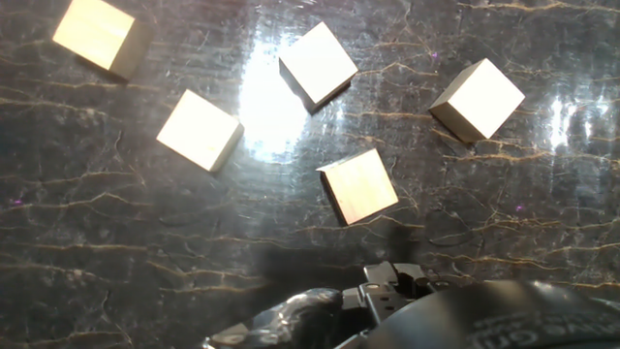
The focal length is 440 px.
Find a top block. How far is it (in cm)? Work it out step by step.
Position in the image: (315, 59)
Edges: (299, 40), (337, 91)
Apparent span = sqrt((337 - 299)^2 + (91 - 40)^2) = 64 px
Actual span: about 5.3 cm
Depth = focal length * actual span / apparent span = 440 * 5.3 / 64 = 36.4 cm
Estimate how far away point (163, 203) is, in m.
0.408
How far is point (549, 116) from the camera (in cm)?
43.6
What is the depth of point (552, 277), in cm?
44.1
